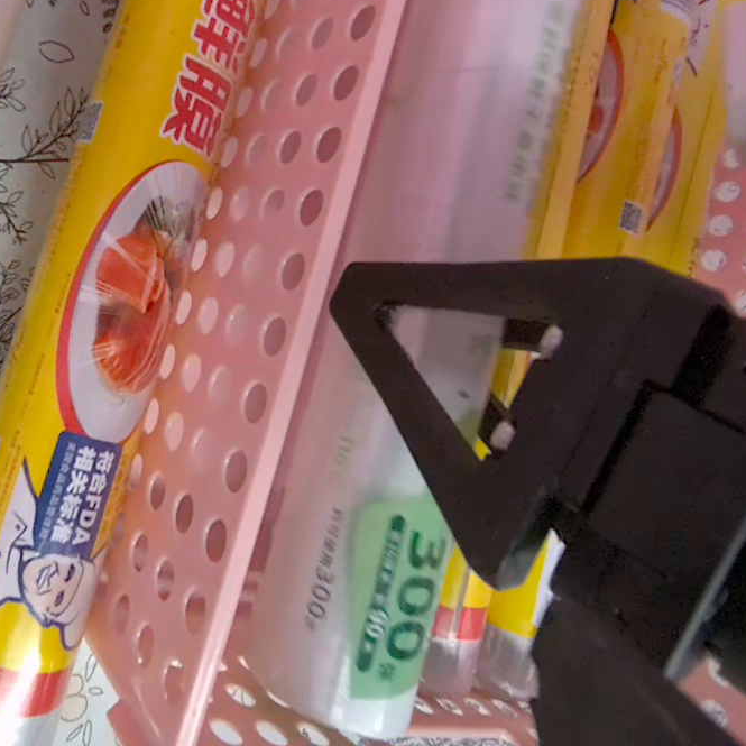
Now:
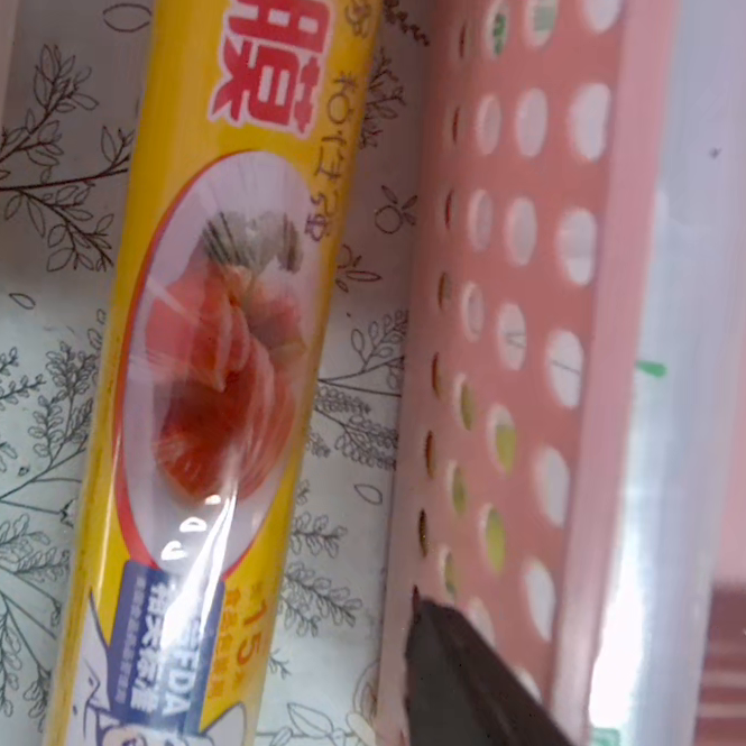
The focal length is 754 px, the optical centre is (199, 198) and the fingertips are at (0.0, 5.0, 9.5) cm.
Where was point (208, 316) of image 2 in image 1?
[143, 262]
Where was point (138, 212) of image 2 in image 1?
[93, 186]
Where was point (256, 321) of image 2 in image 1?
[168, 270]
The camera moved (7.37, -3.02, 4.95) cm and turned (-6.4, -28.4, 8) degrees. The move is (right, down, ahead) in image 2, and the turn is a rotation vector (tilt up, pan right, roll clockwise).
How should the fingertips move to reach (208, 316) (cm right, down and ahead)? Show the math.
Same point in image 1: (143, 262)
Lens distortion: small
Corrected for the turn = (143, 262) rotated by (6.4, 28.4, -8) degrees = (540, 158)
Disparity in x = 540 - 208 = 332 px
Pixels from centre = 540 - 199 = 341 px
Depth = (focal length · move right - pixels from centre · move ahead) / disparity = (754 · 7.37 - 341 · 4.95) / 332 = (5556.98 - 1687.95) / 332 = 3869.03 / 332 = 11.7 cm
Right of the camera = (x - centre x) · depth / focal length = (208 - 199) · 11.7 / 754 = 0.1 cm
Down from the camera = (y - centre y) · depth / focal length = (316 - 198) · 11.7 / 754 = 1.8 cm
Offset = (right, down, depth) - fingertips = (0.1, 1.8, 11.7) - (0.0, 5.0, 9.5) = (0.1, -3.2, 2.2) cm
Between the fingers? no
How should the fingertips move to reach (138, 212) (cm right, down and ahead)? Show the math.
Same point in image 1: (93, 186)
Lens distortion: small
Corrected for the turn = (93, 186) rotated by (6.4, 28.4, -8) degrees = (472, 85)
Disparity in x = 472 - 138 = 334 px
Pixels from centre = 472 - 199 = 273 px
Depth = (focal length · move right - pixels from centre · move ahead) / disparity = (754 · 7.37 - 273 · 4.95) / 334 = (5556.98 - 1351.35) / 334 = 4205.63 / 334 = 12.6 cm
Right of the camera = (x - centre x) · depth / focal length = (138 - 199) · 12.6 / 754 = -1.0 cm
Down from the camera = (y - centre y) · depth / focal length = (212 - 198) · 12.6 / 754 = 0.2 cm
Offset = (right, down, depth) - fingertips = (-1.0, 0.2, 12.6) - (0.0, 5.0, 9.5) = (-1.0, -4.8, 3.1) cm
Between the fingers? no
